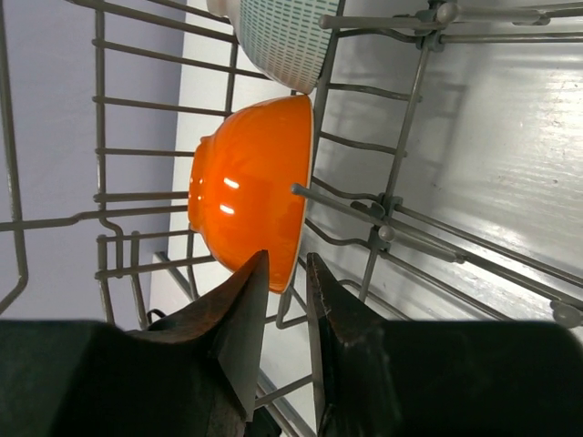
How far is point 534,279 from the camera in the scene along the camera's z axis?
0.535ft

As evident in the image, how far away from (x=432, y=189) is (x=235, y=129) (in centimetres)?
11.4

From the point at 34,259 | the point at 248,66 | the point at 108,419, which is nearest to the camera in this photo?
the point at 108,419

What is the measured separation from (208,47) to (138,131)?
0.19 meters

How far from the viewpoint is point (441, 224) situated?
0.639 ft

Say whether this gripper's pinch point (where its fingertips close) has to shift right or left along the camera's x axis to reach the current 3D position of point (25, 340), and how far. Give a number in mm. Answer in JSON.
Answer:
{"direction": "left", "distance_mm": 20}

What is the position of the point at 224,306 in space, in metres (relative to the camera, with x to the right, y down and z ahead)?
(-0.018, 0.022, 0.088)

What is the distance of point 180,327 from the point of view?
0.07m

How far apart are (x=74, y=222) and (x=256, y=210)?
122 mm

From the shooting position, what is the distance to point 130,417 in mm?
39

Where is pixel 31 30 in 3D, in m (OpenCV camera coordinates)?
(-0.335, -0.234, 0.444)

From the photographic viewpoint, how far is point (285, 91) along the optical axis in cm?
32.5

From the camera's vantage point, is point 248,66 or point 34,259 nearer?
point 248,66

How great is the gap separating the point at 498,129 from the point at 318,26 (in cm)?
10.0

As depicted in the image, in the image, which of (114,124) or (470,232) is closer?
(470,232)

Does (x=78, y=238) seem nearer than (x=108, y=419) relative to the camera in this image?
No

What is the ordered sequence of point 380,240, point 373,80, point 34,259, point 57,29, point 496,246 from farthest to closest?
point 34,259
point 57,29
point 373,80
point 380,240
point 496,246

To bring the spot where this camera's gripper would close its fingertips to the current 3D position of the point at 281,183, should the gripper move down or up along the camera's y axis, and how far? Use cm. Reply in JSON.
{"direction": "up", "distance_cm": 3.4}

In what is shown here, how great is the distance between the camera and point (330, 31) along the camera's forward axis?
15.7cm

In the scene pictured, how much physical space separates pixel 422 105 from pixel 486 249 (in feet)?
0.29

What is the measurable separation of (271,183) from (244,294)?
0.08m

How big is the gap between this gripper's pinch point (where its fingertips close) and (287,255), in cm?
2.1

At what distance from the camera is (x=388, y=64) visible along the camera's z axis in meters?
0.23

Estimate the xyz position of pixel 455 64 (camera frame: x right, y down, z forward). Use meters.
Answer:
(0.083, -0.082, 0.190)

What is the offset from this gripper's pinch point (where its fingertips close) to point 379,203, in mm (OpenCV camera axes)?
(51, -26, 56)

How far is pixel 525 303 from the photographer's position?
171mm

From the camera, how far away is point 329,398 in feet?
0.20
